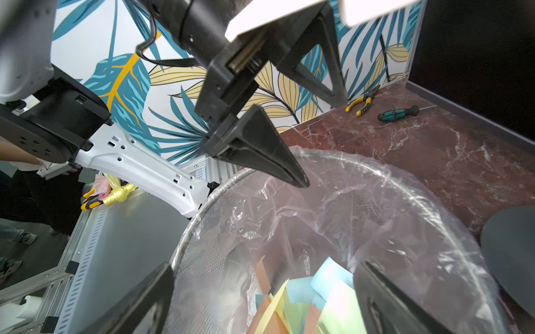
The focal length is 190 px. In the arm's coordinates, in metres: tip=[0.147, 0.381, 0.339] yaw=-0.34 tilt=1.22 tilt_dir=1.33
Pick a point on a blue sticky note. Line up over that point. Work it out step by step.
Blue sticky note: pixel (331, 272)
Where the gripper would land: (305, 319)
Gap right in the image ~ 0.046 m
Gap up in the image ~ 0.057 m
Image right, in the arm's axes = (cos(yaw), sin(yaw)) = (cos(-0.34), sin(-0.34)) = (0.943, -0.333)
Image up, in the arm's axes = (-sin(yaw), cos(yaw)) = (0.333, 0.943)
Move = gap right * image right + gap up * image up = 0.046 * (0.943, -0.333) + 0.057 * (0.333, 0.943) = (0.062, 0.038) m
New position = tip + move = (0.147, 0.381) + (0.062, 0.038) = (0.209, 0.419) m
Distance to move = sqrt(0.062**2 + 0.038**2) = 0.073 m
Already lined up (within 0.02 m)? 0.073 >= 0.02, so no
